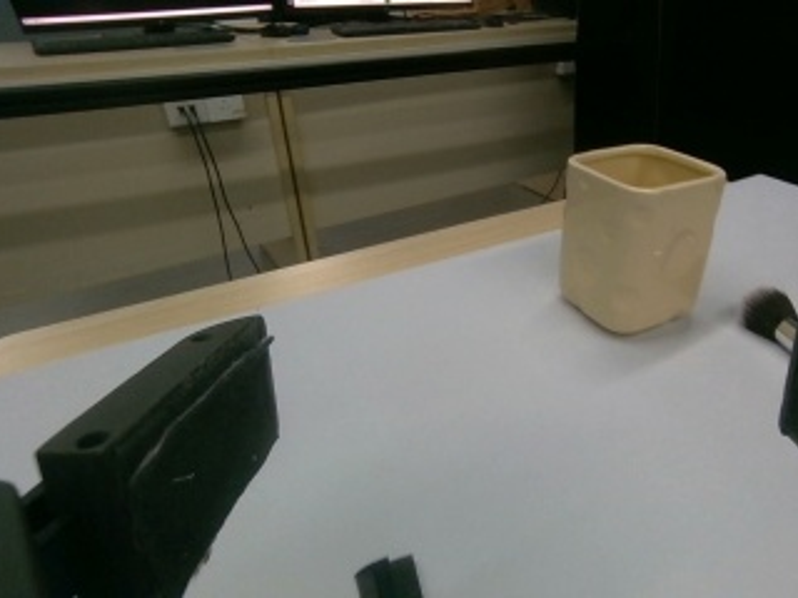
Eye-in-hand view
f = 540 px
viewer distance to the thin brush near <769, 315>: 36.3 cm.
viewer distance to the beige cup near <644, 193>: 31.4 cm.
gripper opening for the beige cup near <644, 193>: 9.5 cm.
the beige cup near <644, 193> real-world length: 13.7 cm.
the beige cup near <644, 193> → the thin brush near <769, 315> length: 13.3 cm.
